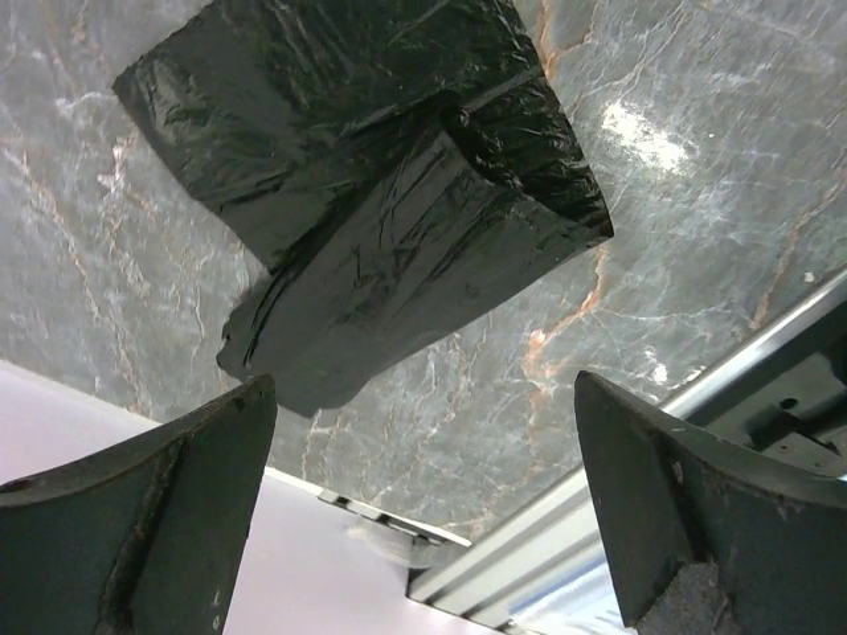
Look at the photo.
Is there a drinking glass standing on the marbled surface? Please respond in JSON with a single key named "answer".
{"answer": "no"}
Along the line the hand is pointing, how far ahead of the fingertips does the metal rail at pixel 741,384 lie (mm)? Leave out the unit.
30
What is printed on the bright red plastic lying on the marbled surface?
The plastic on the marbled surface is black rather than red, and no print is visible on it.
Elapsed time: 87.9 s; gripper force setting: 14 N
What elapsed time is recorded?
87.9 s
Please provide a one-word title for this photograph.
Plastic
How far do the fingertips need to slide left or right to match up with the metal rail at pixel 741,384 (mm)? Leave out the unit. Positive means left.
-125
